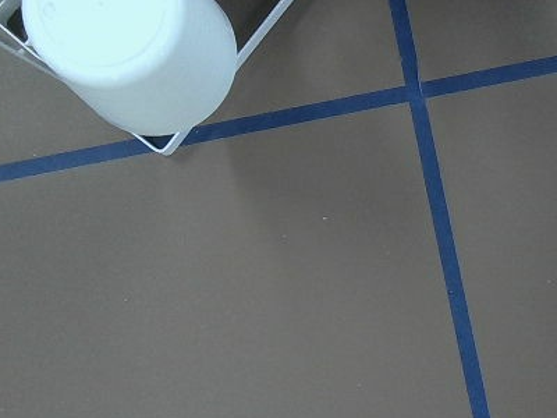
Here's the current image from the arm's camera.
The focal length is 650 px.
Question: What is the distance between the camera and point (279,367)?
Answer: 382 mm

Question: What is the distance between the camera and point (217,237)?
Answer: 389 mm

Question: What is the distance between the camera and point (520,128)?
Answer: 374 mm

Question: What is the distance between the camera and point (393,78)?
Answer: 383 mm

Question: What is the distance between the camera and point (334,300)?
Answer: 380 mm

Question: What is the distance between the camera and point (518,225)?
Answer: 371 mm

